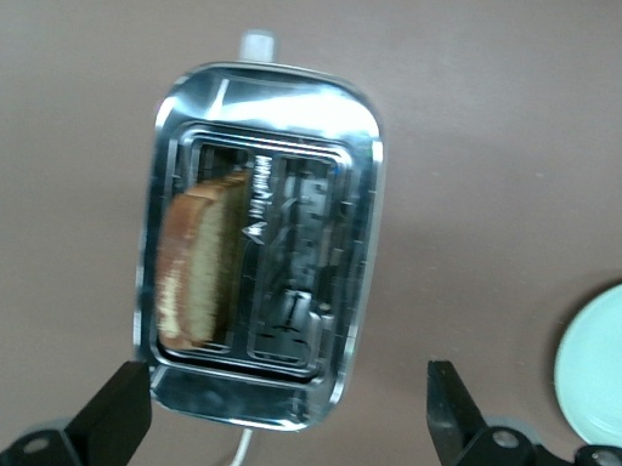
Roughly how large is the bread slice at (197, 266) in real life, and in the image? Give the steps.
True span ~ 10.7 cm
Edge pixels: (188, 349), (208, 181)
Apparent span = sqrt((208 - 188)**2 + (349 - 181)**2) = 169 px
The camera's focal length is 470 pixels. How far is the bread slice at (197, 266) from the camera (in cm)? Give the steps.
Distance from the camera = focal length * true span / apparent span = 470 * 10.7 / 169 = 29.8 cm
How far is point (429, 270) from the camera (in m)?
0.491
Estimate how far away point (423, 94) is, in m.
0.472
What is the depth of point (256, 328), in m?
0.323
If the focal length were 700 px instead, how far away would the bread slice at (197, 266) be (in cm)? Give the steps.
Distance from the camera = focal length * true span / apparent span = 700 * 10.7 / 169 = 44.3 cm
